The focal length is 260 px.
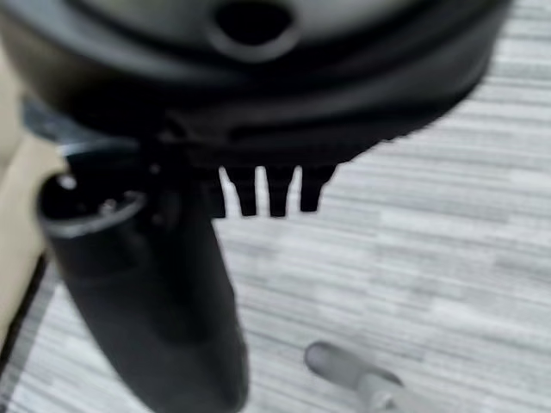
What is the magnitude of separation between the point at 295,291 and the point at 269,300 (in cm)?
6.9

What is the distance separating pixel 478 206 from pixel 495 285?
173 millimetres

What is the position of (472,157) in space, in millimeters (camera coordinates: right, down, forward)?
(468, -138, 618)

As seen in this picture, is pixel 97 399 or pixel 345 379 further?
pixel 97 399

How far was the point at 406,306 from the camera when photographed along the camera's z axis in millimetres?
559

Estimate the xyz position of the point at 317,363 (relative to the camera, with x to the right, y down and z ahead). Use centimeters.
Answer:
(8.5, 29.9, 52.5)

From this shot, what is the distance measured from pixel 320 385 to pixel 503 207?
1.825 ft

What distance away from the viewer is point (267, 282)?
2.098 ft

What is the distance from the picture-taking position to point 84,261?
0.054 m

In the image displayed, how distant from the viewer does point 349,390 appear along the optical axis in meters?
0.526

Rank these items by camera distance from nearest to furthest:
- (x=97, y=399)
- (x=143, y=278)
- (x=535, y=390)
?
(x=143, y=278) < (x=535, y=390) < (x=97, y=399)

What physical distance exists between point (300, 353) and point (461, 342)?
32.6 centimetres

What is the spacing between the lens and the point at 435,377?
515 millimetres

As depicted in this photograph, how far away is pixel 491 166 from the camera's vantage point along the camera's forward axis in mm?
607

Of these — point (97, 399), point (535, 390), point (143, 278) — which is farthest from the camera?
point (97, 399)

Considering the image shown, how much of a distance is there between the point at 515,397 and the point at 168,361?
69.9 centimetres

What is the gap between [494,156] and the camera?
0.610 m

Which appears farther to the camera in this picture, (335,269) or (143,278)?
(335,269)

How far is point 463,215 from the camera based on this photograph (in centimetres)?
58.7

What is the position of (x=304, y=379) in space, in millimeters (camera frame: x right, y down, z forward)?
(63, 352, 559)

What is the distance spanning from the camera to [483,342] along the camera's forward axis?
20.20 inches

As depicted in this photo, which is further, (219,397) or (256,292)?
(256,292)

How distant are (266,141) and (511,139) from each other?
802 millimetres
